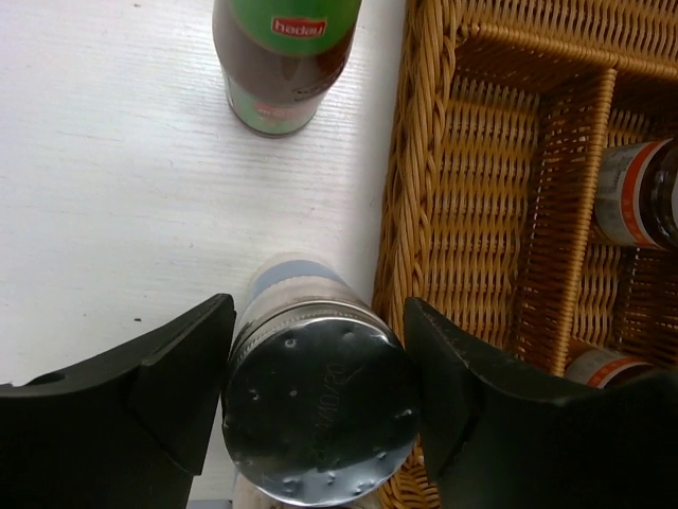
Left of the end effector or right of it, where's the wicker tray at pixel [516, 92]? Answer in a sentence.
Aligning the TCP with the wicker tray at pixel [516, 92] requires a shift to the right.
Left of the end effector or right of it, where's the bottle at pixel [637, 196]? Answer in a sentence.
Aligning the TCP with the bottle at pixel [637, 196] requires a shift to the right.
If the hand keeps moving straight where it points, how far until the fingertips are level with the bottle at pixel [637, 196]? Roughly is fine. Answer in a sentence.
The forward offset of the bottle at pixel [637, 196] from the gripper's fingertips along the gripper's pointing direction is 8 centimeters.
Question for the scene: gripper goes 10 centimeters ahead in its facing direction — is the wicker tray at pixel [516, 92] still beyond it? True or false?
true
